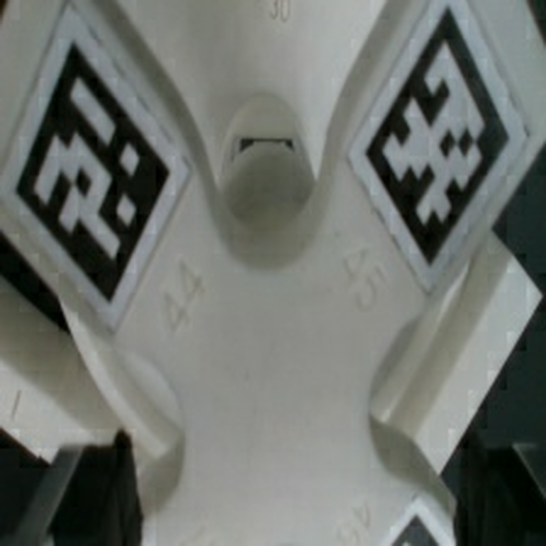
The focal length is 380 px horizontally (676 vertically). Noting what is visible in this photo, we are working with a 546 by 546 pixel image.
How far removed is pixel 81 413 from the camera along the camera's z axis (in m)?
0.190

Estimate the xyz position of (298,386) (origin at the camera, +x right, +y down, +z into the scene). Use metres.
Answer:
(0.005, 0.014, 0.083)

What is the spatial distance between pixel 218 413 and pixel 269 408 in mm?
11

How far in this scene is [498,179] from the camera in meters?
0.074

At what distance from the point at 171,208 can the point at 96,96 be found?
1.6 centimetres

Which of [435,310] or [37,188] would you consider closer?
[37,188]

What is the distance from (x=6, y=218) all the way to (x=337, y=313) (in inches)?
2.50

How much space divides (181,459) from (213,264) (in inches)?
1.05

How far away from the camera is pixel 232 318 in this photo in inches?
3.08

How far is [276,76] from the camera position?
177mm

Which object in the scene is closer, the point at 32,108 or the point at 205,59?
the point at 32,108

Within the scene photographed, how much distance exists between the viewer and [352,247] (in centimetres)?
7.7

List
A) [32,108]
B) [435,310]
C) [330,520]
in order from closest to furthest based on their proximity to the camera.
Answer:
[32,108]
[330,520]
[435,310]

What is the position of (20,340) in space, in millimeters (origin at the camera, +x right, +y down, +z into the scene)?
(-124, 19, 187)

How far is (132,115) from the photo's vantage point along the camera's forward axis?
68 millimetres

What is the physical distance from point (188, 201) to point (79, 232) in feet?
0.067

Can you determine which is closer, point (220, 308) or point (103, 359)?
point (220, 308)

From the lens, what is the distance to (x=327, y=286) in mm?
78

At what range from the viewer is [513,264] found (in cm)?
17.6

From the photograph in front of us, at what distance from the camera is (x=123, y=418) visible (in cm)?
19.7

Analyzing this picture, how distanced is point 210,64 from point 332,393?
0.121 meters

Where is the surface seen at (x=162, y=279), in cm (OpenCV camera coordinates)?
(-2.2, 0.1, 7.5)

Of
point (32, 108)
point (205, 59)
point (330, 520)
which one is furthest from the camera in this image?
point (205, 59)
